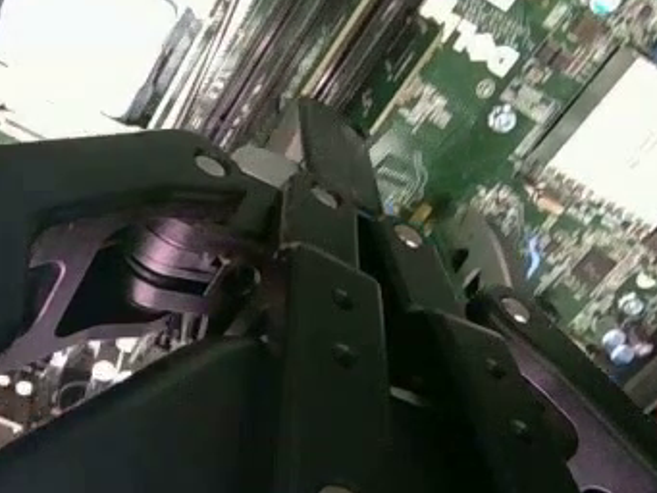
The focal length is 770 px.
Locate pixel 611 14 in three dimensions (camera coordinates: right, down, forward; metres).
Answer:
(0.080, -0.066, 0.217)

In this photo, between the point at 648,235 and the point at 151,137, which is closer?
the point at 151,137

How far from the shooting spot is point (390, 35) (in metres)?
0.211

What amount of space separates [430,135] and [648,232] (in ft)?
0.270

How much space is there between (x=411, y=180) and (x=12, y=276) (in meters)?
0.180

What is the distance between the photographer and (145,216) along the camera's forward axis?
104 millimetres

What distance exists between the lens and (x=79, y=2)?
0.199 meters

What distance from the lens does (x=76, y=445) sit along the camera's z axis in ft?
0.223

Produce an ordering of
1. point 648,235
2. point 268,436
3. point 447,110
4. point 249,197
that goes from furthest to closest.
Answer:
point 648,235
point 447,110
point 249,197
point 268,436

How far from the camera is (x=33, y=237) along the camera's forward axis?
0.273 feet

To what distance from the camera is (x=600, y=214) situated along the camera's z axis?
25.5 centimetres

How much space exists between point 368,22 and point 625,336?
0.147m

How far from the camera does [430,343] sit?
10.6 centimetres

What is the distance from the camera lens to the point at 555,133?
0.233m

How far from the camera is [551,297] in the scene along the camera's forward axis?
0.273 meters

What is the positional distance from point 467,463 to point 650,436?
3.9cm

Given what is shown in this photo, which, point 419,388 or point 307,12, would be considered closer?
point 419,388

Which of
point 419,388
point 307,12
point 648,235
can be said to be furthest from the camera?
point 648,235

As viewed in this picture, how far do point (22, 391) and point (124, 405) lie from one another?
0.742ft

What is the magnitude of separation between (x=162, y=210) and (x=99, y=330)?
0.019m

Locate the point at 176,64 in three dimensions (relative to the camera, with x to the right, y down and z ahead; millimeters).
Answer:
(-44, -52, 213)

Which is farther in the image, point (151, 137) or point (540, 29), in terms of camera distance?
point (540, 29)

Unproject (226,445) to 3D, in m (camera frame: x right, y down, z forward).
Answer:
(-0.010, 0.020, 0.077)
